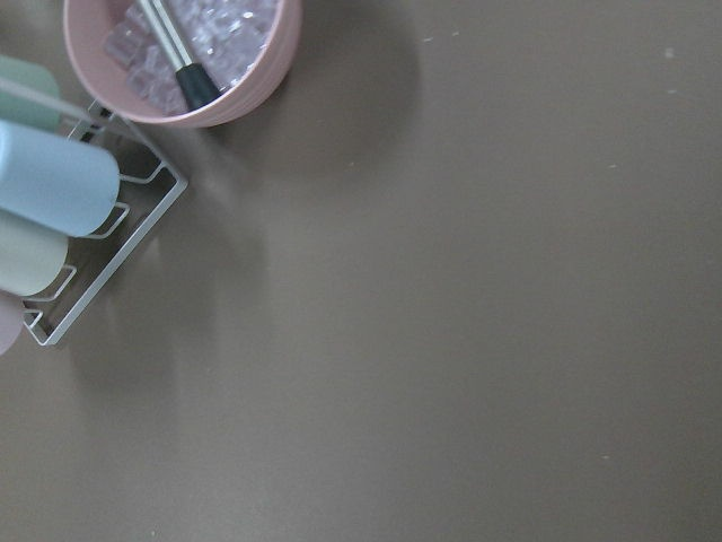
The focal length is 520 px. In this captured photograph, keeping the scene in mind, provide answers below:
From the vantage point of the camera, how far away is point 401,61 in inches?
17.06

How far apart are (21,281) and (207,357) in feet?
0.522

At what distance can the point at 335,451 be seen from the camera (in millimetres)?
440

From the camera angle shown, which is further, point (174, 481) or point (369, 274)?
point (174, 481)

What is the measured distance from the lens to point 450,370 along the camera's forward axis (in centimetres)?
41.5

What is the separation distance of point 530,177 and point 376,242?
131mm

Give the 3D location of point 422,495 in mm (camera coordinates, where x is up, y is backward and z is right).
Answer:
(-176, -418, 48)

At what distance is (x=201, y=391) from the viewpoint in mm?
479

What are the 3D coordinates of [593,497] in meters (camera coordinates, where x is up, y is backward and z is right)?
(-0.163, -0.381, 0.169)

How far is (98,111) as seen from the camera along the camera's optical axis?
0.510m

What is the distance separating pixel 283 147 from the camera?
0.462 m

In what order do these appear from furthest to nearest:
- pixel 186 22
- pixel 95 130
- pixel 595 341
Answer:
1. pixel 95 130
2. pixel 186 22
3. pixel 595 341

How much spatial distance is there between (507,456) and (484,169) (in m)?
0.221

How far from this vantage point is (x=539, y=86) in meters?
0.401

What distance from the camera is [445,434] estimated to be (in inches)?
16.31

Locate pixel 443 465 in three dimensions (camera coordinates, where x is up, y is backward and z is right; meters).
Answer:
(-0.151, -0.414, 0.065)

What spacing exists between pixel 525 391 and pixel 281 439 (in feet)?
0.685

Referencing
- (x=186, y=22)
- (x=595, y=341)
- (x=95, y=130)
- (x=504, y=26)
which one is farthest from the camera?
(x=95, y=130)

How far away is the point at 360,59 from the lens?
17.47 inches

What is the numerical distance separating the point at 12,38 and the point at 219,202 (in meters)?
0.317

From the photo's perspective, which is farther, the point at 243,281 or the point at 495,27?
the point at 243,281

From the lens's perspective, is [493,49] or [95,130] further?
[95,130]

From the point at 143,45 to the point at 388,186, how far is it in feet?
0.845
